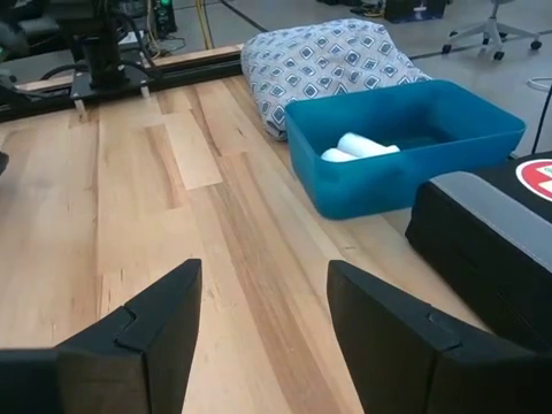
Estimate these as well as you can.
**For this image, is the camera closer to the surface at x=64, y=396 or not, when compared with the surface at x=513, y=104? Write 1 for yes and 0 for no.**
1

**How much distance separates the camera from the surface at x=38, y=232? Answer in centimeters. Answer in a sentence.**
Along the camera's viewing axis, the surface at x=38, y=232 is 34.1 centimetres out.

**depth of the surface at x=300, y=313
Answer in centimeters. Answer in a sentence.**
The distance between the lens and the surface at x=300, y=313 is 27.0 centimetres.

**Distance of the surface at x=495, y=386 relative to the surface at x=286, y=367? Answer in centimeters. Answer in a sentence.**
In the real scene, the surface at x=286, y=367 and the surface at x=495, y=386 are separated by 20.6 centimetres, point to point.

**Which is at a greater distance from the camera, the surface at x=286, y=367 or the surface at x=495, y=386? Answer in a sentence.**
Measured from the camera, the farther of the surface at x=286, y=367 and the surface at x=495, y=386 is the surface at x=286, y=367.

**What is the depth value of the surface at x=155, y=69? Answer in centimeters. Answer in a sentence.**
The z-distance from the camera to the surface at x=155, y=69 is 63.3 centimetres.

**How far is the surface at x=155, y=69 away from the surface at x=64, y=396? Answer in centimeters. Answer in a sentence.**
The direct distance between the surface at x=155, y=69 and the surface at x=64, y=396 works out to 67.7 centimetres.

**I need the actual distance from the surface at x=513, y=104 to the surface at x=38, y=232, not the on-screen one. Answer in centimeters. Answer in a sentence.**
The Euclidean distance from the surface at x=513, y=104 to the surface at x=38, y=232 measures 270.3 centimetres.

